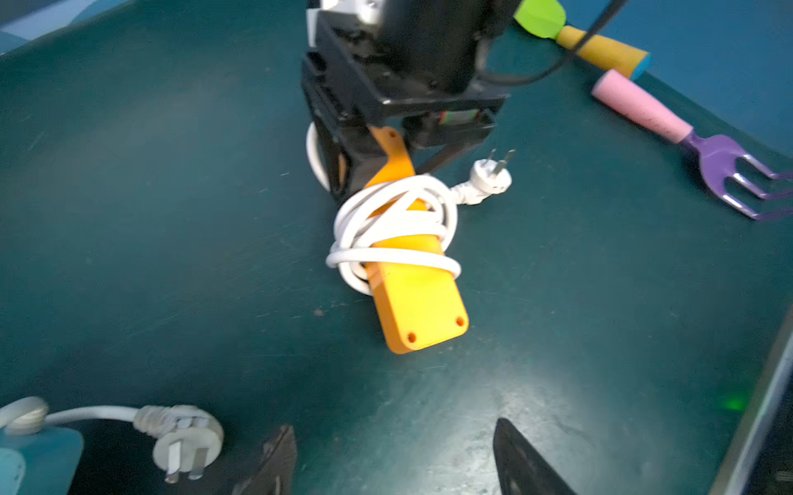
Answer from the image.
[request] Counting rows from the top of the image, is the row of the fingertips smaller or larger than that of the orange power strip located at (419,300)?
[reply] larger
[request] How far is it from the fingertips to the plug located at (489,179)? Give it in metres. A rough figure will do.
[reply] 0.20
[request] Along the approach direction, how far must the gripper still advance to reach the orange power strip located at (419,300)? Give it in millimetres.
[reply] 86
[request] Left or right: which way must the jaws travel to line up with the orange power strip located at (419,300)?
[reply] right
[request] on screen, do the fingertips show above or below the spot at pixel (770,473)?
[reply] above
